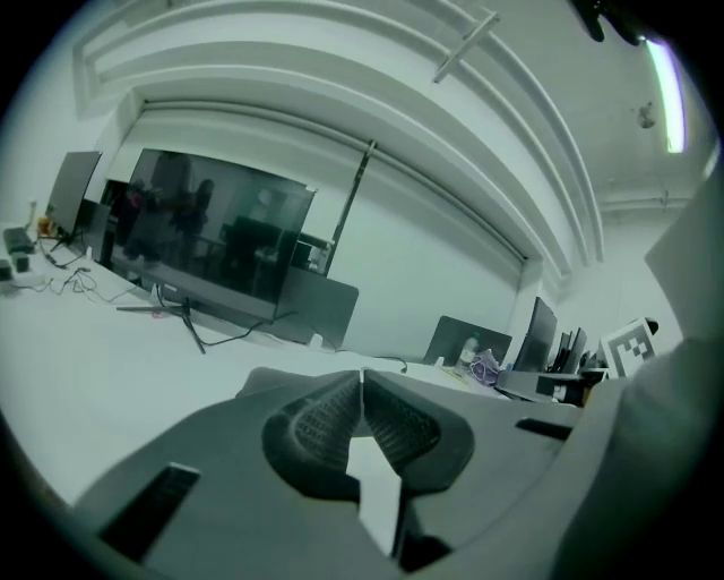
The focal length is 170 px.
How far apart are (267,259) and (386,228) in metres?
0.704

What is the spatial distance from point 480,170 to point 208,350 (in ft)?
5.129

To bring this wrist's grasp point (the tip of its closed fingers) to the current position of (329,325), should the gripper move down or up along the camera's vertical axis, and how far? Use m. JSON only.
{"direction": "down", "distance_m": 0.076}

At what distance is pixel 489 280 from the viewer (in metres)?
1.227

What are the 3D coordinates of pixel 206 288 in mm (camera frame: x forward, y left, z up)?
(361, 406, 1)

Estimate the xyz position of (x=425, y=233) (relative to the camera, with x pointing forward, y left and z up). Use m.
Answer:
(1.008, -0.398, 0.341)

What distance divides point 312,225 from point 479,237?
120.3cm

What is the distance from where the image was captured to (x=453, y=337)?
2.550 ft

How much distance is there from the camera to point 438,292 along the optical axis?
1073 mm

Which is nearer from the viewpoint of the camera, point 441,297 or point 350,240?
point 350,240

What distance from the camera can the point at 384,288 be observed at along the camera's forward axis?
95.8cm

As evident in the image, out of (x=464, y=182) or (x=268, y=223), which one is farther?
(x=464, y=182)

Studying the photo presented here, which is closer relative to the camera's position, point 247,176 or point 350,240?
point 247,176

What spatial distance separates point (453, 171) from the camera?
825 millimetres

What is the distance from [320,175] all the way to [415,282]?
811 mm

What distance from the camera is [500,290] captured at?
1291 mm

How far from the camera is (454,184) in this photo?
924mm

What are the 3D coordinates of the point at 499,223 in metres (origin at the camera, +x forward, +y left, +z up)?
(1.086, -1.071, 0.506)

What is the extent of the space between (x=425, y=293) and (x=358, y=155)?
3.028 feet

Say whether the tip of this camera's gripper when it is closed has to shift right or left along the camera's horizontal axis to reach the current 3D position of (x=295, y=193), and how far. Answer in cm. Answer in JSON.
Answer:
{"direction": "left", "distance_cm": 17.4}

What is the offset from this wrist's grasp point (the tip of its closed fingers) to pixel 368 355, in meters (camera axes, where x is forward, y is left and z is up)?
(0.857, -0.030, -0.334)

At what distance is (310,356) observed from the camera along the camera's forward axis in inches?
20.88

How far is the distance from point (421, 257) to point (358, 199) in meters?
0.502

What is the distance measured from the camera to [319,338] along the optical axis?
58.5cm

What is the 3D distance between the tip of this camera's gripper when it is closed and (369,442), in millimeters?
283
